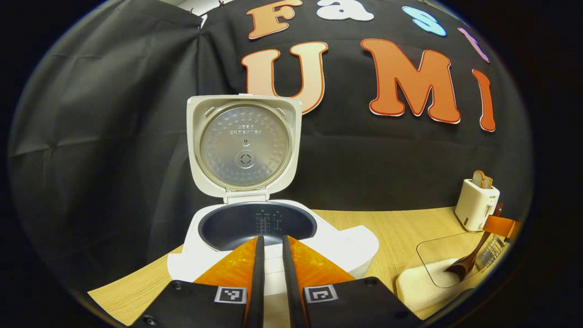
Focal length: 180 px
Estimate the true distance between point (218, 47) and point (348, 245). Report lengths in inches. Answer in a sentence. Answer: A string stretched from point (218, 47) to point (348, 245) would measure 38.9 in.
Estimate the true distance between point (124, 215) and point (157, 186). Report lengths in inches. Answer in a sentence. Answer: A string stretched from point (124, 215) to point (157, 186) would measure 7.8 in.
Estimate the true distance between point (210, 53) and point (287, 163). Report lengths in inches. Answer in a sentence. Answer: A string stretched from point (210, 53) to point (287, 163) would measure 32.2 in.
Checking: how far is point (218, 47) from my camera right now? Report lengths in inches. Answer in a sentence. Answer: From where the picture was taken, point (218, 47) is about 25.2 in away.
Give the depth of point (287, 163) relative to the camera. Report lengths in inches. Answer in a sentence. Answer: Measured from the camera, point (287, 163) is 16.0 in away.
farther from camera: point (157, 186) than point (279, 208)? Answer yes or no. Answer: Yes.
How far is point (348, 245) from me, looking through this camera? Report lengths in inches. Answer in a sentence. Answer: The distance from the camera to point (348, 245) comes out to 5.9 in.
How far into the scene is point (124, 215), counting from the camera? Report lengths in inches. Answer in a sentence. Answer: The camera sees point (124, 215) at a depth of 15.1 in.
